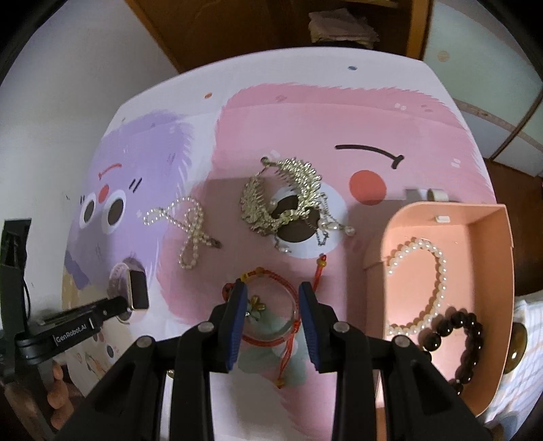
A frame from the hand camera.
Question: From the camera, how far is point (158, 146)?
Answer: 9.5 in, roughly.

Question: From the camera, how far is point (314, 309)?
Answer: 3.7 in, roughly.

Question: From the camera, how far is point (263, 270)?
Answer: 6.4 in, roughly.

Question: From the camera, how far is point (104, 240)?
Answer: 8.8 in, roughly.

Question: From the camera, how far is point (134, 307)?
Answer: 6.4 in, roughly.

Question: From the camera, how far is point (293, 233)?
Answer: 6.7 in, roughly.

